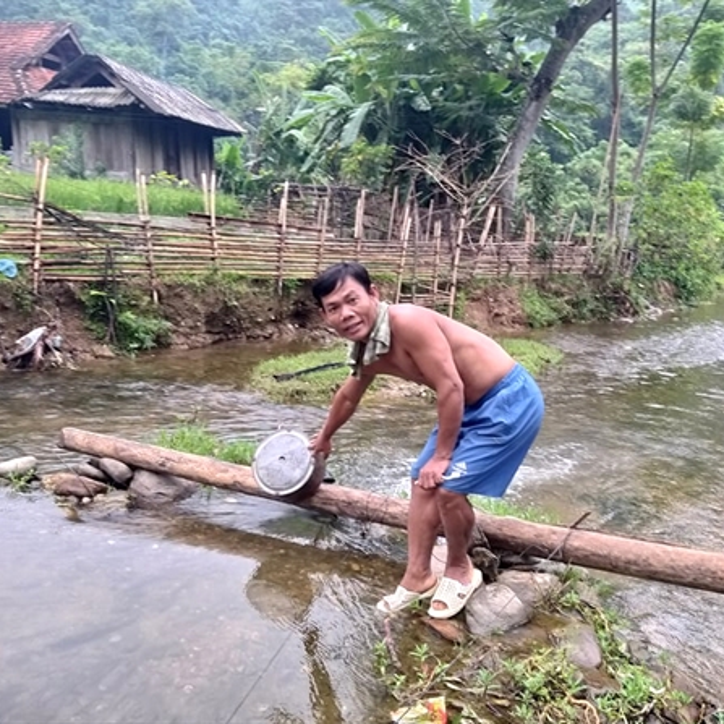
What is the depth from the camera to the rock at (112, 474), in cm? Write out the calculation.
Opposite edges: (95, 459), (128, 486)
Physical span across the view ≈ 28.2 cm
Span in the image = √((128 − 95)² + (486 − 459)²) = 43 px
Focal length ≈ 810 px
Depth = focal length × physical span ÷ span in the image = 810 × 28.2 ÷ 43 = 531.2 cm
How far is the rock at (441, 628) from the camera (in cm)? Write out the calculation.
Opposite edges: (421, 620), (465, 629)
Physical span across the view ≈ 20.9 cm
Span in the image = √((465 − 421)² + (629 − 620)²) = 45 px
Depth = focal length × physical span ÷ span in the image = 810 × 20.9 ÷ 45 = 376.2 cm
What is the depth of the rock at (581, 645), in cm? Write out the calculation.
Opposite edges: (568, 622), (593, 669)
Physical span across the view ≈ 24.4 cm
Span in the image = √((593 − 568)² + (669 − 622)²) = 53 px
Depth = focal length × physical span ÷ span in the image = 810 × 24.4 ÷ 53 = 372.9 cm
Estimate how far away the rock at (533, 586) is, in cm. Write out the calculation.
Opposite edges: (497, 581), (560, 581)
Physical span across the view ≈ 32.3 cm
Span in the image = 560 − 497 = 63 px
Depth = focal length × physical span ÷ span in the image = 810 × 32.3 ÷ 63 = 415.3 cm
